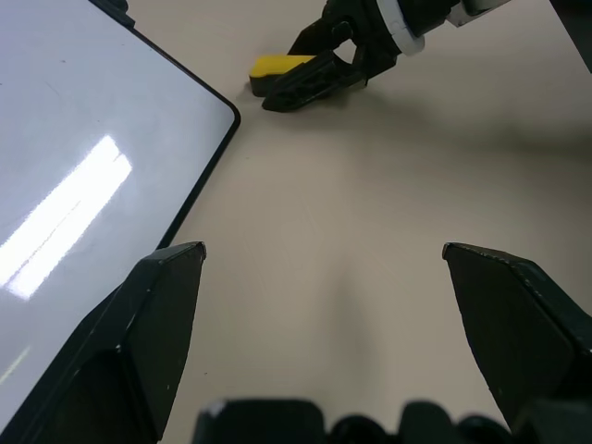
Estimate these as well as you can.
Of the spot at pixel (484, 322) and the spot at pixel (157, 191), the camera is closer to the spot at pixel (484, 322).
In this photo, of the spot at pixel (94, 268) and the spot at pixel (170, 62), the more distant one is the spot at pixel (170, 62).
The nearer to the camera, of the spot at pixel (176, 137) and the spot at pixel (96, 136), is the spot at pixel (96, 136).
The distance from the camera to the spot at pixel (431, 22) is 238 mm.
